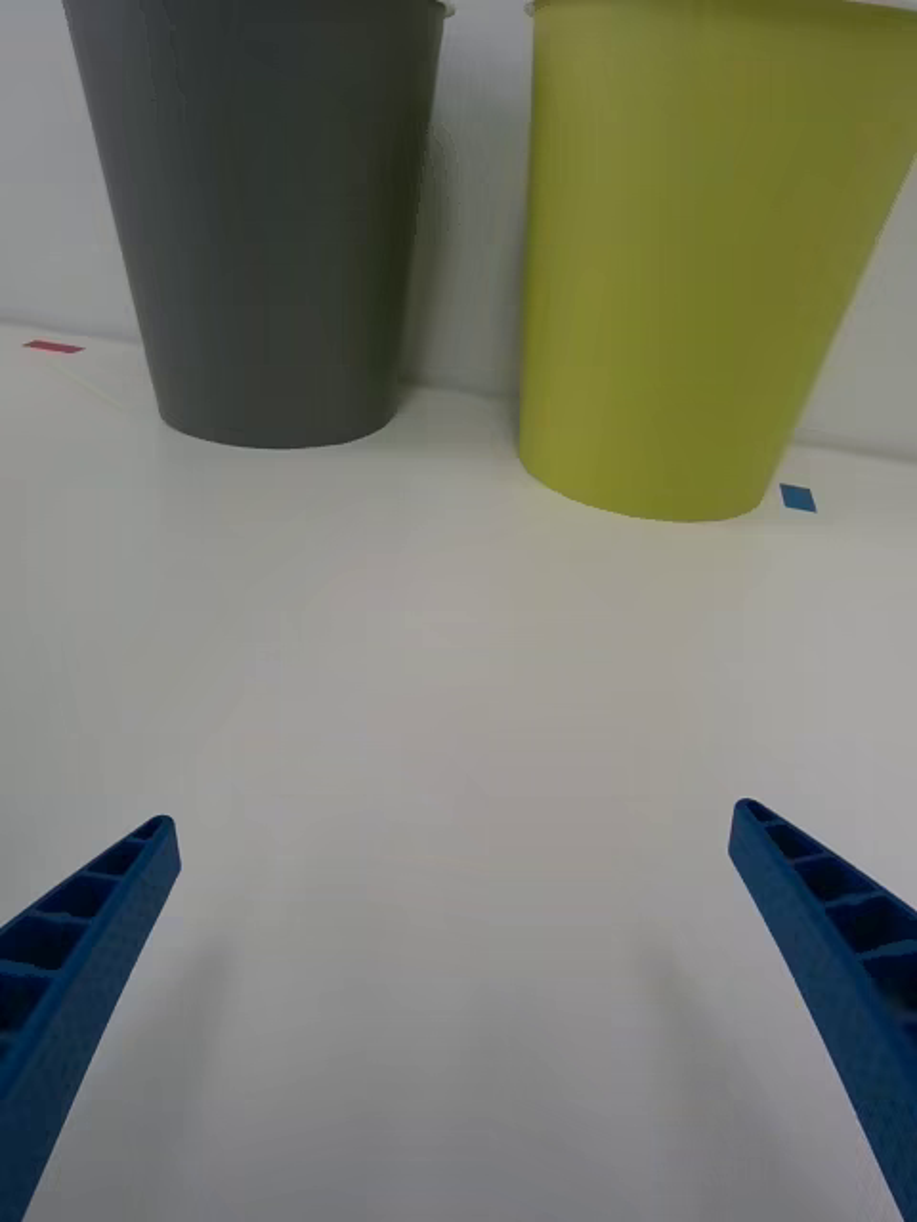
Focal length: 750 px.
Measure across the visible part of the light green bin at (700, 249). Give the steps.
Real size ≈ 16.9 cm
Edges: (524, 252), (866, 264)
Size in the image = √((866 − 524)² + (264 − 252)²) = 342 px
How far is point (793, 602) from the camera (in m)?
0.354
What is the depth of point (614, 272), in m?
0.352
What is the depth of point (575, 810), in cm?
23.5
